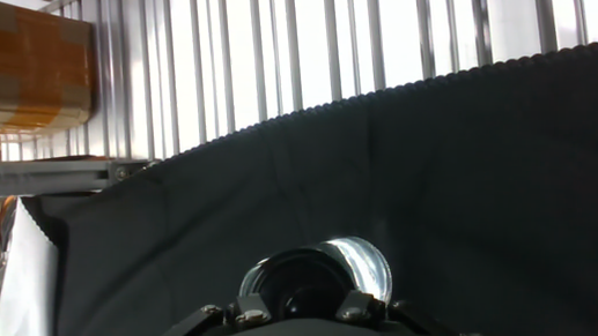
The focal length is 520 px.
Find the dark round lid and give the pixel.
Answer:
(300, 283)

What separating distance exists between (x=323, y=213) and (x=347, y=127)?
0.072m

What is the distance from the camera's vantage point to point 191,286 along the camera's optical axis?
51.8cm

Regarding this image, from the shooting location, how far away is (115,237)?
1.934ft

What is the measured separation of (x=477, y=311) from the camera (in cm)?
35.1

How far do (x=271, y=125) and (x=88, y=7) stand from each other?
327 mm

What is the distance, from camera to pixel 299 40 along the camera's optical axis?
442 millimetres

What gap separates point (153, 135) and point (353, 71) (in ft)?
0.822

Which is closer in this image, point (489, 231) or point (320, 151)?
point (489, 231)

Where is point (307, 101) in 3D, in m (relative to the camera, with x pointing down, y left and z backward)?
(-0.056, -0.007, -0.437)

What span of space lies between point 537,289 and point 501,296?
0.023 metres

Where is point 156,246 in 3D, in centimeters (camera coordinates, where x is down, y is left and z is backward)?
(8.1, 14.7, -54.8)

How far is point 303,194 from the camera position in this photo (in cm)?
43.4

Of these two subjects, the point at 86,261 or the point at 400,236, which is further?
the point at 86,261

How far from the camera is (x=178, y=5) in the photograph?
533 mm

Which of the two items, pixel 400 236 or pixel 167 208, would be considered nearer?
pixel 400 236

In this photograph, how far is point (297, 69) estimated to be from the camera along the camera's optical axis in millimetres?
442

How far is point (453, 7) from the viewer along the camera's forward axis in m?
0.360
